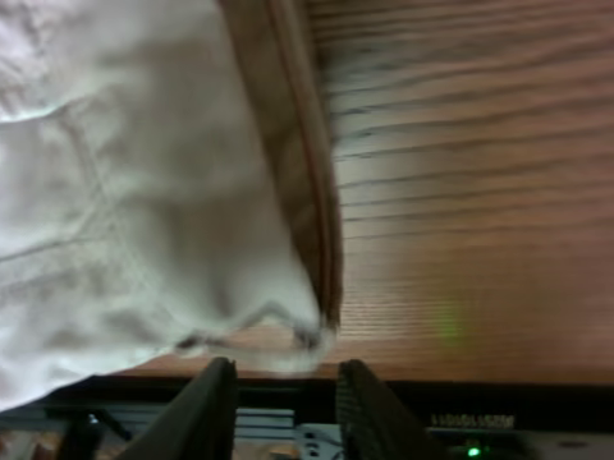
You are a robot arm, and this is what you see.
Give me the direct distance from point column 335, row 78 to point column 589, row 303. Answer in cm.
Roughly 15.8 centimeters in a straight line.
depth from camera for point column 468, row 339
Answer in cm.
It's roughly 21.8 centimeters from the lens.
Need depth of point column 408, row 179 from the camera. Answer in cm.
Depth: 14.7 centimeters.
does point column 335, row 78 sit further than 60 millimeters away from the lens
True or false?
true
